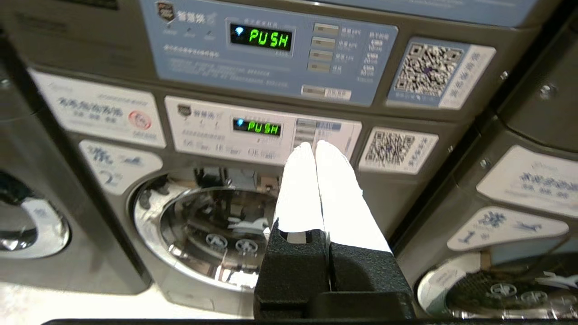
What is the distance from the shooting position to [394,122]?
411 mm

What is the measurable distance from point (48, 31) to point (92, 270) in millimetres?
842

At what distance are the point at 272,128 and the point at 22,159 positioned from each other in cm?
50.7

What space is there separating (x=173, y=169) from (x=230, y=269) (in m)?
0.413

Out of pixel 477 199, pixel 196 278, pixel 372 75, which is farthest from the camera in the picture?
pixel 196 278

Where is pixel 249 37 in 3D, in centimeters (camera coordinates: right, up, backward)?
(-4.6, 14.0, -32.9)

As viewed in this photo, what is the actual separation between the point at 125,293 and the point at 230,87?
1066 millimetres

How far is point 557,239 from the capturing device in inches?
20.42

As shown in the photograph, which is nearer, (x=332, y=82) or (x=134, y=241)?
(x=332, y=82)

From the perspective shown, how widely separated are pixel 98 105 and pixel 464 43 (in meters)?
0.489

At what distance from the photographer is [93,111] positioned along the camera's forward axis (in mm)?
440

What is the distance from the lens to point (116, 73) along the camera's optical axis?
1.256ft

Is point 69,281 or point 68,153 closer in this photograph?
point 68,153

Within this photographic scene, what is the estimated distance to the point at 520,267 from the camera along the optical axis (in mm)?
622

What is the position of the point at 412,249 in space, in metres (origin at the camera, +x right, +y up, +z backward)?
(0.276, -0.197, -0.668)

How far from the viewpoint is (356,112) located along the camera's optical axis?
0.399 meters

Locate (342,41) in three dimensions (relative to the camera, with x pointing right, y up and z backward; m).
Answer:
(0.057, 0.134, -0.328)

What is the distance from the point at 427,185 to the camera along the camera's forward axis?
0.569 meters

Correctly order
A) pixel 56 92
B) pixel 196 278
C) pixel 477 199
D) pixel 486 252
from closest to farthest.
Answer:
pixel 56 92, pixel 477 199, pixel 486 252, pixel 196 278

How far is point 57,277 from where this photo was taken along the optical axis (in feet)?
3.282

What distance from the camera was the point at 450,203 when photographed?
53.7 cm

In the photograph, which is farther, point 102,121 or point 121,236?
point 121,236

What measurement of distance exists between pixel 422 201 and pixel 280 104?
382 mm
